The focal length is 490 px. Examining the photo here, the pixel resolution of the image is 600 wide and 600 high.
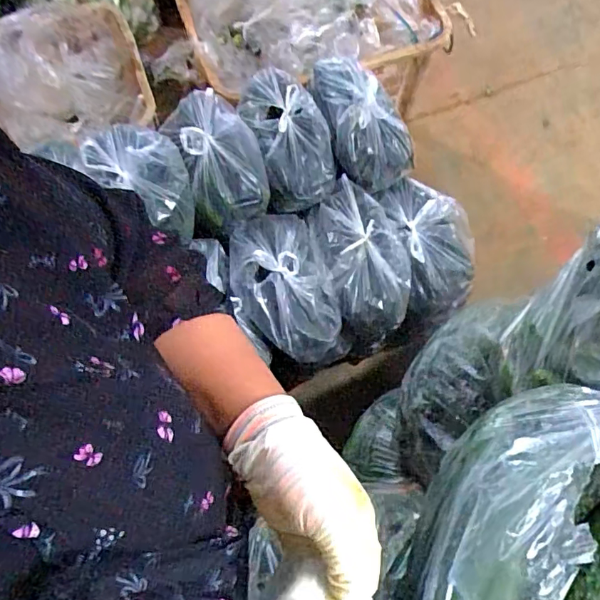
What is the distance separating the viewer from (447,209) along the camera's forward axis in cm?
113.1

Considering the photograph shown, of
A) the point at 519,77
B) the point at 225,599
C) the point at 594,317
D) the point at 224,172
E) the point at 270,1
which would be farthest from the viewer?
the point at 519,77

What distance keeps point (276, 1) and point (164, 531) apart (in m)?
1.248

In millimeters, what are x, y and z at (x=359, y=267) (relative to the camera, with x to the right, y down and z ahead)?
(126, -69, 1044)

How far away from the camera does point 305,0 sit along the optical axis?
1196 millimetres

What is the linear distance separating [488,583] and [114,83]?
1274 millimetres

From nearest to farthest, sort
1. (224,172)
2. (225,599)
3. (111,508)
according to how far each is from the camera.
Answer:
(111,508) < (225,599) < (224,172)

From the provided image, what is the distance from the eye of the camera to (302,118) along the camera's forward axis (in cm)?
107.0

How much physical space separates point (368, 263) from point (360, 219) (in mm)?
104

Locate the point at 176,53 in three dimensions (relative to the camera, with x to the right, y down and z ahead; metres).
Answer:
(-0.314, -0.627, 1.251)

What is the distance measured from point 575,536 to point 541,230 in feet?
4.595

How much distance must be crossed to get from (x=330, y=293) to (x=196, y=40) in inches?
29.57

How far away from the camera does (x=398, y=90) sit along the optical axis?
1.438 m

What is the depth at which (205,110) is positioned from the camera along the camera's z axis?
1060 mm

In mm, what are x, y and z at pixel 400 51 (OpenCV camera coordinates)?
(263, -647, 1283)

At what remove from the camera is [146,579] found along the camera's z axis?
0.227 meters

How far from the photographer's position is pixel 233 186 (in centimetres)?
101.1

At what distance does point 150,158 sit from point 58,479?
874mm

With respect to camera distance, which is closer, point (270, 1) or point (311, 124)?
point (311, 124)

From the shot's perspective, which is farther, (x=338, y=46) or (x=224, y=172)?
(x=338, y=46)

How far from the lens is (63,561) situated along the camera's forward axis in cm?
20.2

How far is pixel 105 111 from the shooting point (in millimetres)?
1217

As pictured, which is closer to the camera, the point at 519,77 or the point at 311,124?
the point at 311,124
